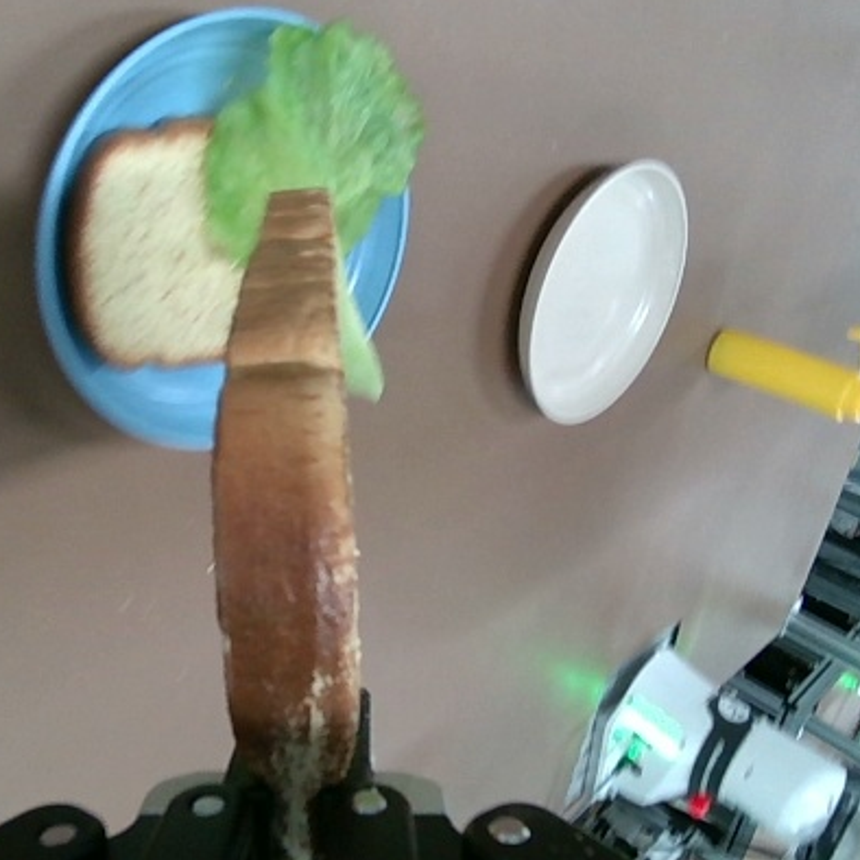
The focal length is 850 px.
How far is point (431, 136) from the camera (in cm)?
48.0
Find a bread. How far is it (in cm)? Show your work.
Pixel: (151, 282)
Edge pixels: (138, 132), (163, 364)
Apparent span = √((163 − 138)² + (364 − 132)²) = 233 px
Real span ≈ 10.1 cm
Distance from the camera = focal length × real span / apparent span = 850 × 10.1 / 233 = 36.8 cm
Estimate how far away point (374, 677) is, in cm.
65.8
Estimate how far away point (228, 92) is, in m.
0.373
